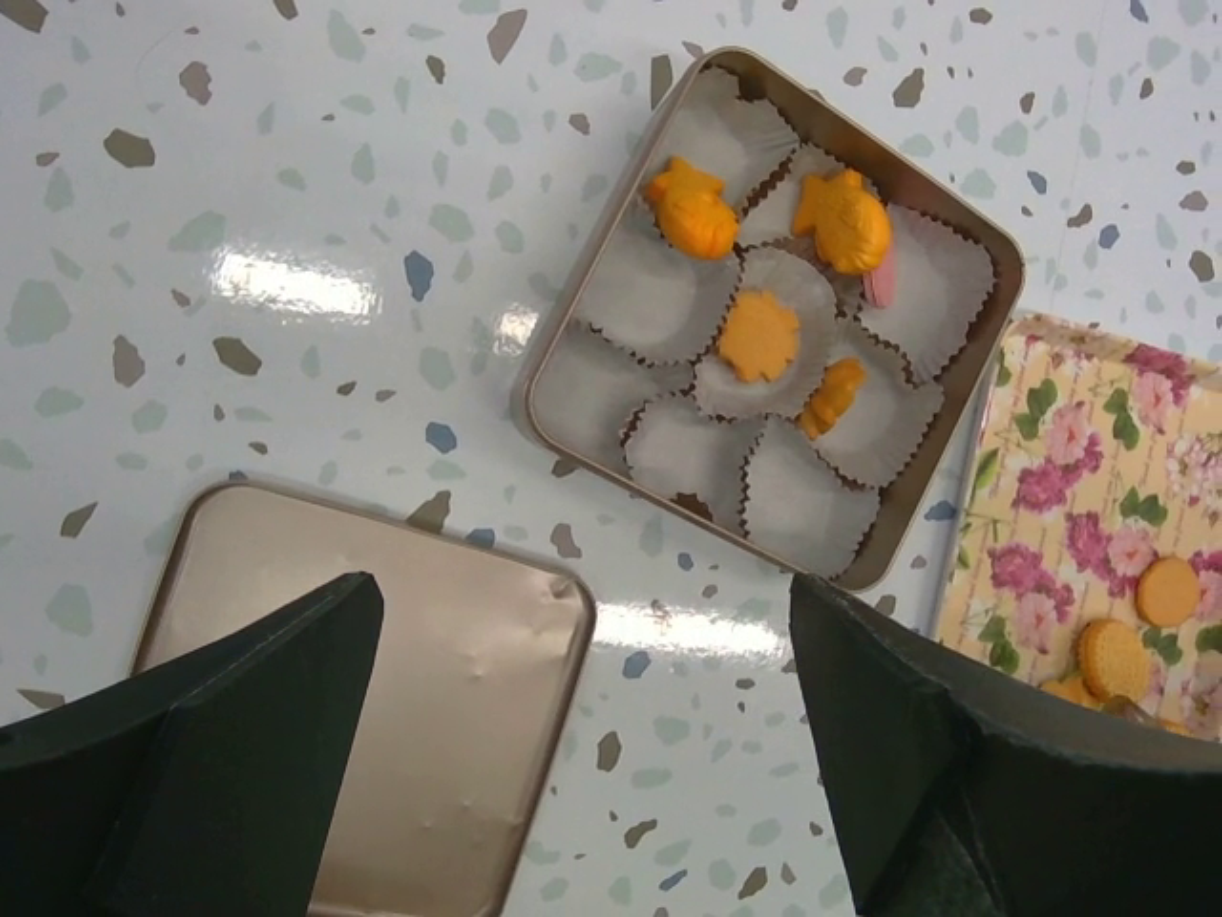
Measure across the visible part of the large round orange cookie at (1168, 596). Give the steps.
True size ≈ 4.2 cm
Opposite edges: (1168, 556), (1168, 627)
Apparent size = 627 - 556 = 71 px
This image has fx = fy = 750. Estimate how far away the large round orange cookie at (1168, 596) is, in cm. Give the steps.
Depth = focal length × true size / apparent size = 750 × 4.2 / 71 = 44.4 cm
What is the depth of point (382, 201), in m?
0.327
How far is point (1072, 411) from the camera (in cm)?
42.0
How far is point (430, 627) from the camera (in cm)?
34.2
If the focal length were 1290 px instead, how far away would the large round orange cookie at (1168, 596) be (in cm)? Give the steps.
Depth = focal length × true size / apparent size = 1290 × 4.2 / 71 = 76.3 cm
